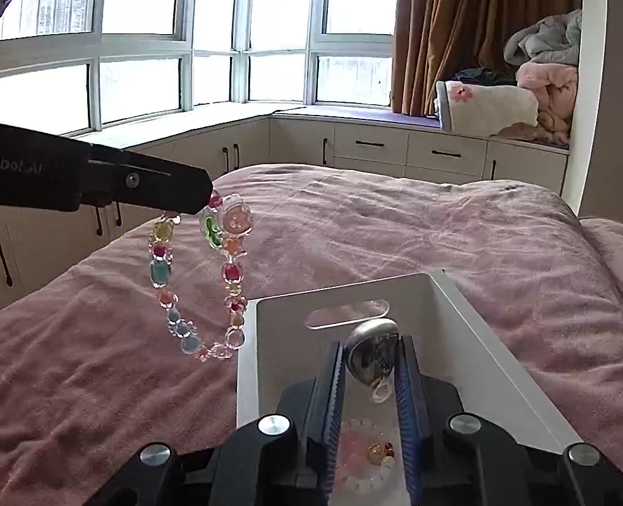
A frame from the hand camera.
**Question:** depth of the spot at pixel <599, 412>
(Unit: cm) Answer in a sentence.
**Answer:** The photo places the spot at pixel <599, 412> at a depth of 23.4 cm.

**Question:** Estimate depth: the white tray seen at <271, 337>. (Unit: cm) Answer in a sentence.
**Answer:** The camera is separated from the white tray seen at <271, 337> by 35.1 cm.

**Question:** Figure out the depth difference between the spot at pixel <599, 136> and the closer spot at pixel <511, 228>
(Unit: cm) Answer in a sentence.
**Answer:** How much farther the spot at pixel <599, 136> is than the spot at pixel <511, 228> from the camera: 47.4 cm.

**Question:** Where in the image do you see a silver pendant, and how far from the camera (in cm)?
**Answer:** <372, 352>, 11.9 cm

